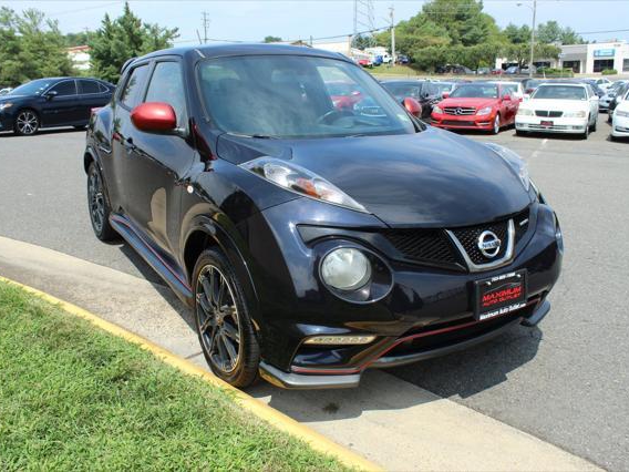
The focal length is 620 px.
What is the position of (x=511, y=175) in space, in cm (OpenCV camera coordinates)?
(111, -34, 351)

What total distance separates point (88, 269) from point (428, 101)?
52.5ft

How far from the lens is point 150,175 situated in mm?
4034

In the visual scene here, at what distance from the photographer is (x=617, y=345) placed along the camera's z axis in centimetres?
385

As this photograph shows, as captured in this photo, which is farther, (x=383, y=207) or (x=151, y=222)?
(x=151, y=222)

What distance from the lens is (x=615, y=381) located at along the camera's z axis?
3423 mm

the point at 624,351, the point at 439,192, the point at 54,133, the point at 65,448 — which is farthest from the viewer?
the point at 54,133

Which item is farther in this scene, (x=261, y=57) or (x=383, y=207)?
(x=261, y=57)

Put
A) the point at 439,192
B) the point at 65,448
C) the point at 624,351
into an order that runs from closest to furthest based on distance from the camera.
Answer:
the point at 65,448
the point at 439,192
the point at 624,351

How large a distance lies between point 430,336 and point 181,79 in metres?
2.30

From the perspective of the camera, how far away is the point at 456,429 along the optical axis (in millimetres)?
2983

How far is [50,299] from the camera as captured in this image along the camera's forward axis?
14.0 feet

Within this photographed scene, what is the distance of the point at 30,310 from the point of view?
13.1 ft

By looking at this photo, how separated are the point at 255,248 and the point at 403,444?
3.71ft

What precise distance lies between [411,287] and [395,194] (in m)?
0.48

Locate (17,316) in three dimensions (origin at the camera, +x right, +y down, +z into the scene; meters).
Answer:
(-1.87, 0.51, 3.88)

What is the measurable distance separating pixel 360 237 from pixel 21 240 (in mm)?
4692

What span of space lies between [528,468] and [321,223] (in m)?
1.39

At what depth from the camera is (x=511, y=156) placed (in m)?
3.91

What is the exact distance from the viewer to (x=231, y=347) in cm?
317

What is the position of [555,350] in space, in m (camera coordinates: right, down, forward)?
(1.46, 0.69, 3.77)

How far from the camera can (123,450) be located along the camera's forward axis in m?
2.54
